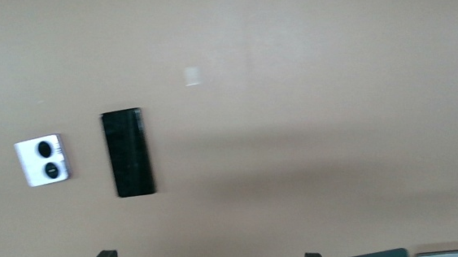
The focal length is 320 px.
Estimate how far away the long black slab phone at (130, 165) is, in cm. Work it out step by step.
Real size ~ 15.6 cm
Edges: (120, 110), (136, 195)
Size in the image = sqrt((136 - 120)**2 + (195 - 110)**2) = 86 px
Depth = focal length * real size / size in the image = 320 * 15.6 / 86 = 58.0 cm
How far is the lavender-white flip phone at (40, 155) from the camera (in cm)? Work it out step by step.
Real size ~ 8.6 cm
Edges: (35, 138), (50, 183)
Size in the image = sqrt((50 - 35)**2 + (183 - 138)**2) = 47 px
Depth = focal length * real size / size in the image = 320 * 8.6 / 47 = 58.6 cm
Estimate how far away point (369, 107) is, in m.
0.525
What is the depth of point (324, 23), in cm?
50.6
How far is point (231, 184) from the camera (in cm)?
56.6
